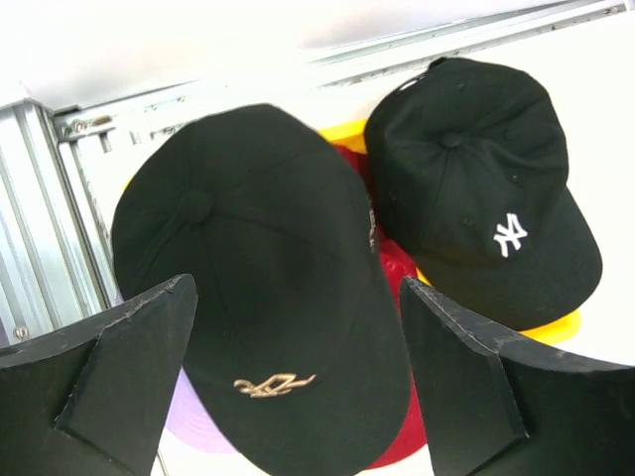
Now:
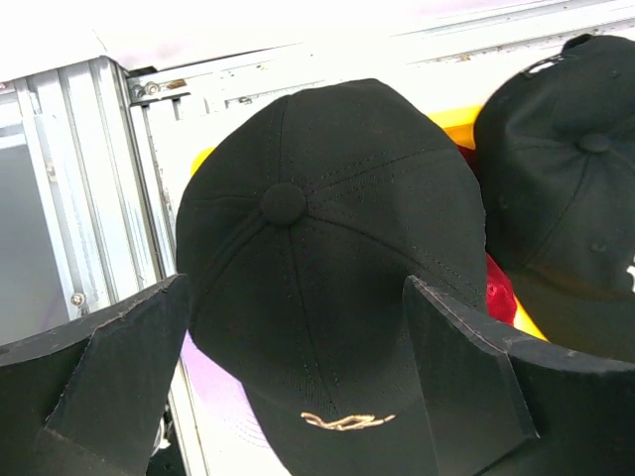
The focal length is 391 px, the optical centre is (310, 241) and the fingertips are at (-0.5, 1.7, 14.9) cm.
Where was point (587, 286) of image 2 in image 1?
[469, 256]
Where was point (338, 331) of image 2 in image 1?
[252, 299]
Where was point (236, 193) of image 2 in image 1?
[159, 201]
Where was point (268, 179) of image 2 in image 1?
[182, 189]
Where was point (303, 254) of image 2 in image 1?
[214, 245]
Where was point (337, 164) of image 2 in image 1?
[237, 171]
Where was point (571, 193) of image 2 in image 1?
[439, 181]
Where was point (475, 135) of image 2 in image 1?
[366, 142]
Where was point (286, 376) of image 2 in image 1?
[211, 345]
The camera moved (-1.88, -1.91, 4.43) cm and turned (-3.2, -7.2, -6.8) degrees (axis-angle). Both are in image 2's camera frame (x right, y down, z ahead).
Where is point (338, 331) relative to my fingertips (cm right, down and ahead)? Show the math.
In image 1: (252, 299)
Lens distortion: small
With the camera's turn undone = (252, 299) rotated by (3.2, 7.2, 6.8) degrees = (297, 272)
Disparity in y = 272 - 331 = -59 px
Pixels from centre = 272 - 241 = 31 px
Depth = (focal length * move down - pixels from centre * move ahead) / disparity = (391 * (-1.91) - 31 * 4.43) / (-59) = (-746.81 - 137.33) / (-59) = -884.14 / (-59) = 15.0 cm
Right of the camera = (x - centre x) * depth / focal length = (338 - 310) * 15.0 / 391 = 1.1 cm
Down from the camera = (y - centre y) * depth / focal length = (331 - 241) * 15.0 / 391 = 3.5 cm
From the fingertips = (right, down, depth) - fingertips = (1.1, 3.5, 15.0) - (-0.5, 1.7, 14.9) = (1.6, 1.8, 0.1) cm
If I closed now, would that point be between the fingertips? maybe
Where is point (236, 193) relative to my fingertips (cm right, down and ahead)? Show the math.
In image 1: (159, 201)
Lens distortion: small
With the camera's turn undone = (159, 201) rotated by (3.2, 7.2, 6.8) degrees = (219, 167)
Disparity in y = 167 - 193 = -26 px
Pixels from centre = 167 - 241 = -74 px
Depth = (focal length * move down - pixels from centre * move ahead) / disparity = (391 * (-1.91) - (-74) * 4.43) / (-26) = (-746.81 - (-327.82)) / (-26) = -418.99 / (-26) = 16.1 cm
Right of the camera = (x - centre x) * depth / focal length = (236 - 310) * 16.1 / 391 = -3.0 cm
Down from the camera = (y - centre y) * depth / focal length = (193 - 241) * 16.1 / 391 = -2.0 cm
From the fingertips = (right, down, depth) - fingertips = (-3.0, -2.0, 16.1) - (-0.5, 1.7, 14.9) = (-2.5, -3.7, 1.2) cm
If I closed now, would that point be between the fingertips? no
